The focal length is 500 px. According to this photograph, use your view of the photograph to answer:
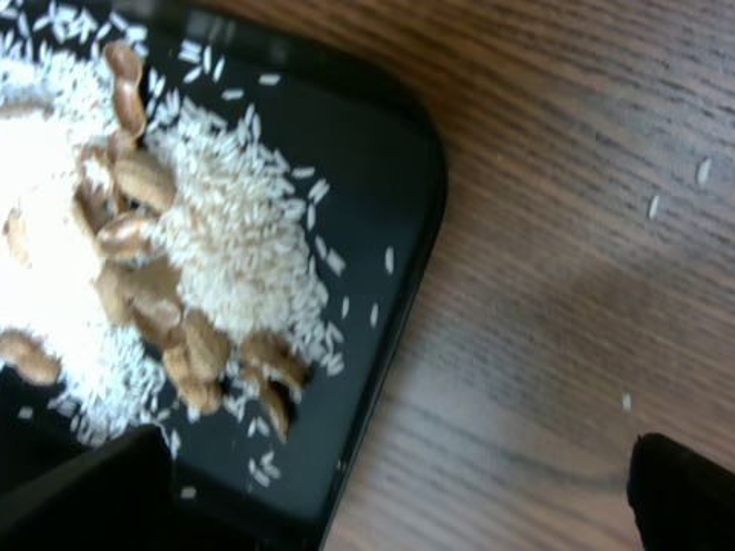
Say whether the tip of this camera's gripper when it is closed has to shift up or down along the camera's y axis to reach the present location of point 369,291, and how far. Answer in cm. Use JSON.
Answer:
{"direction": "up", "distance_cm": 2.9}

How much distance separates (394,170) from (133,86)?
86 millimetres

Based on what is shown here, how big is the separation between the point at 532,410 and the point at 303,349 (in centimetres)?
7.4

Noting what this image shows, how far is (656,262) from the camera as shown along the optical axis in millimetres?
126

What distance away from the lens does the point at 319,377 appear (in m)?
0.166

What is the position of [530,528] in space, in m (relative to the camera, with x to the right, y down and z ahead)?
(0.054, 0.083, 0.158)

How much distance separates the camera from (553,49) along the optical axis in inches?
4.80

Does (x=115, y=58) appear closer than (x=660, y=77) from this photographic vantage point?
No

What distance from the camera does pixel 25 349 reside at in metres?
0.203

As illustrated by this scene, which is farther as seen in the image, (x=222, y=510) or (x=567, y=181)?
(x=222, y=510)

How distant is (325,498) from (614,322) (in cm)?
11.8

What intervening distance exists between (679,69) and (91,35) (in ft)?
0.557

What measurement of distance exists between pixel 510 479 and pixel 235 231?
0.117m

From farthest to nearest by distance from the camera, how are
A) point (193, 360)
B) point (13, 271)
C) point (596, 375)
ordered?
point (13, 271), point (193, 360), point (596, 375)

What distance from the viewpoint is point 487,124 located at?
0.432ft

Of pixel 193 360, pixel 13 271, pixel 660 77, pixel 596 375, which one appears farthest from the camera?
pixel 13 271

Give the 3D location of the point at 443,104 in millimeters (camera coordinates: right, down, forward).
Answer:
(21, -46, 134)

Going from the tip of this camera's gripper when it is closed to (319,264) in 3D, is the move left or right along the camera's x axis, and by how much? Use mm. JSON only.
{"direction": "left", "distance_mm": 20}

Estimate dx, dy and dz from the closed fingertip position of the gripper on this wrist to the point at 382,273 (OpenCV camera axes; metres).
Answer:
(-0.001, -0.035, 0.054)

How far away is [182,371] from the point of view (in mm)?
174

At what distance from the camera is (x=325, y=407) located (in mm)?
169

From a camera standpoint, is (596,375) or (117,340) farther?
(117,340)

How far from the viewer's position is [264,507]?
0.189m

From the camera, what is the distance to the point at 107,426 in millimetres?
204

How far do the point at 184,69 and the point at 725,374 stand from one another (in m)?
0.177

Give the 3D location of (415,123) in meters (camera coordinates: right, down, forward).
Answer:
(0.013, -0.042, 0.136)

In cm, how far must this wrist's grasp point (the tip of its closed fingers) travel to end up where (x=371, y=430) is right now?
7.7
